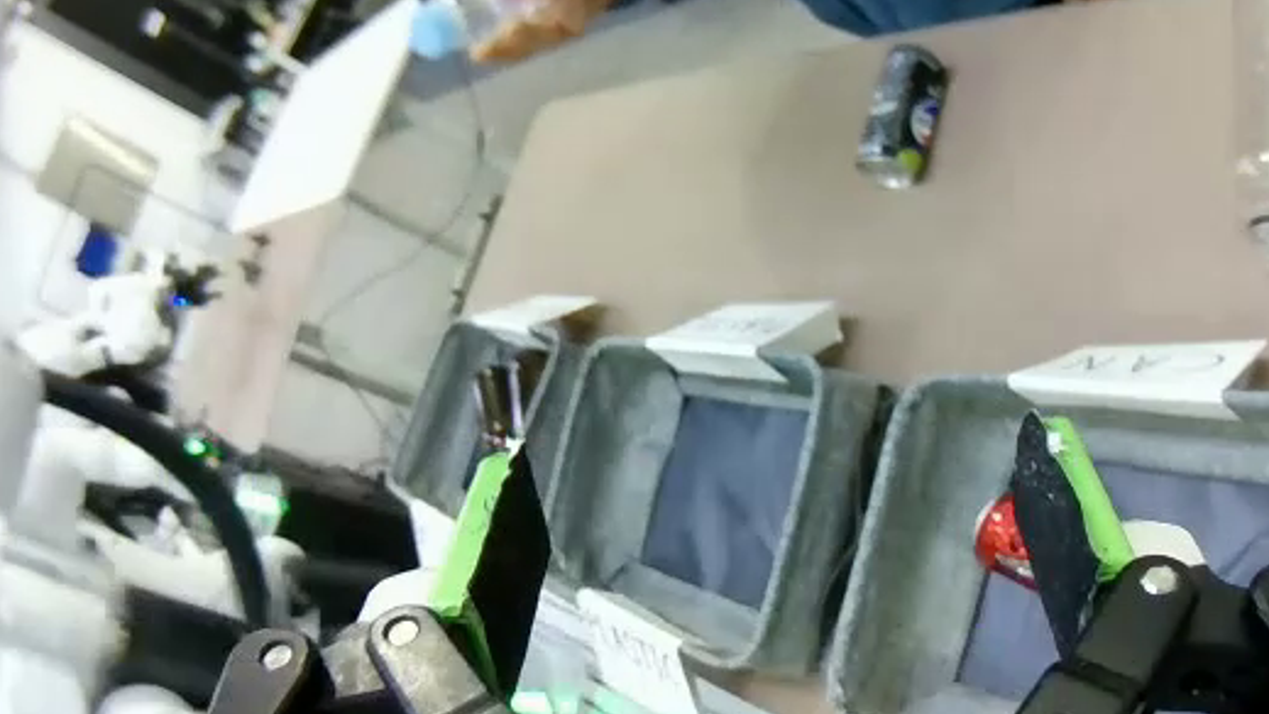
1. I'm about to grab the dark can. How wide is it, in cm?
6.0 cm
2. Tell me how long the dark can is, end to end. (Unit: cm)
12.3 cm
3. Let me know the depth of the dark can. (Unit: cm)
72.0 cm
